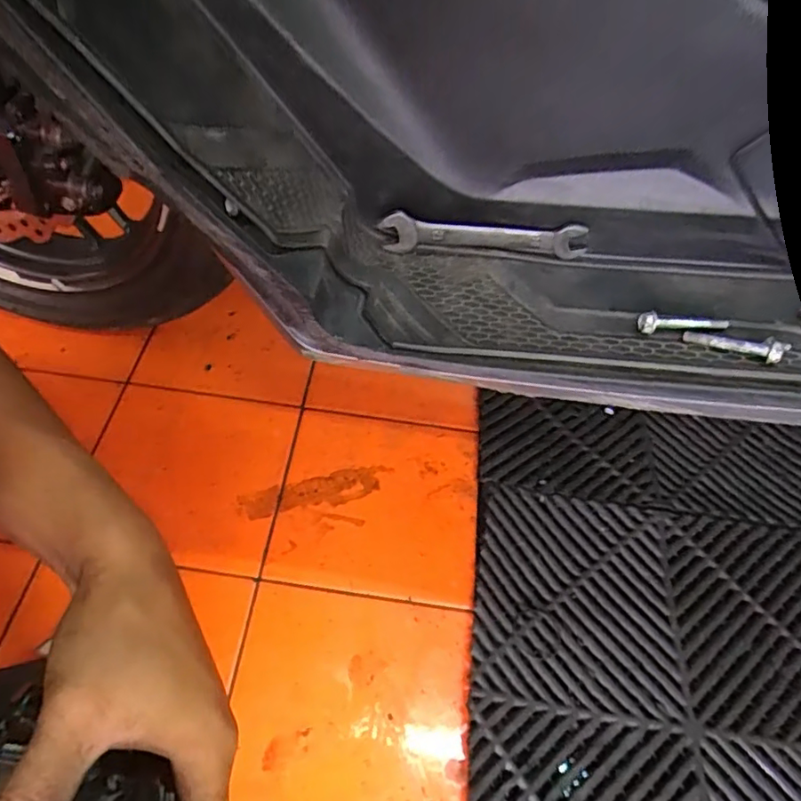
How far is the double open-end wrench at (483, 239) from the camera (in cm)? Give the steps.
Edge pixels: (377, 231), (587, 240)
True size parallel to the image plane ≈ 13.0 cm
Size in pixels = sqrt((587 - 377)^2 + (240 - 231)^2) = 210 px
Focal length ≈ 570 px
Distance = focal length * true size / size in pixels = 570 * 13.0 / 210 = 35.3 cm
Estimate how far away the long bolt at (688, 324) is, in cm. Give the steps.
Edge pixels: (636, 327), (729, 322)
True size parallel to the image plane ≈ 5.1 cm
Size in pixels = sqrt((729 - 636)^2 + (327 - 322)^2) = 93 px
Distance = focal length * true size / size in pixels = 570 * 5.1 / 93 = 31.3 cm
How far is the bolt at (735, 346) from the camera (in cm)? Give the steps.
Edge pixels: (682, 341), (790, 351)
True size parallel to the image plane ≈ 5.7 cm
Size in pixels = sqrt((790 - 682)^2 + (351 - 341)^2) = 108 px
Distance = focal length * true size / size in pixels = 570 * 5.7 / 108 = 30.1 cm
